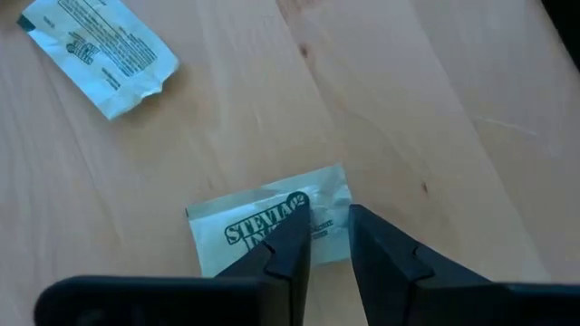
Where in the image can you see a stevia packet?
(263, 225)

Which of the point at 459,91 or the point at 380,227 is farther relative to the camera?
the point at 459,91

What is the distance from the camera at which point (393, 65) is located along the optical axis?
0.371 ft

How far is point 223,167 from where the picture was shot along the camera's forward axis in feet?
0.37

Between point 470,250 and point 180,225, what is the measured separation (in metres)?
0.11

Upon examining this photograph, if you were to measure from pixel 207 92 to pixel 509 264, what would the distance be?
0.13 m

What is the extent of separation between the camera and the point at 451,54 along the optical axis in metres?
0.11

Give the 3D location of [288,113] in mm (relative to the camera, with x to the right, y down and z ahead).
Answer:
(-1, -20, 113)

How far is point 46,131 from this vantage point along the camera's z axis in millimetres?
114

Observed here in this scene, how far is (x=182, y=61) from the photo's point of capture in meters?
0.11

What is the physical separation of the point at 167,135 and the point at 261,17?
5.9 centimetres

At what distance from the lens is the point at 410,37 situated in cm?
11.4

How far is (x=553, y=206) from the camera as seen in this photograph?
4.35 inches

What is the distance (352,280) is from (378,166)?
0.144 ft

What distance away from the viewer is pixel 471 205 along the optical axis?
0.363ft

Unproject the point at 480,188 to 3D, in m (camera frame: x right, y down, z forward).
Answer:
(0.072, 0.009, 0.111)

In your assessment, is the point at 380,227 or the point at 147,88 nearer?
the point at 380,227

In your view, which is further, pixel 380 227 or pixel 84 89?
pixel 84 89
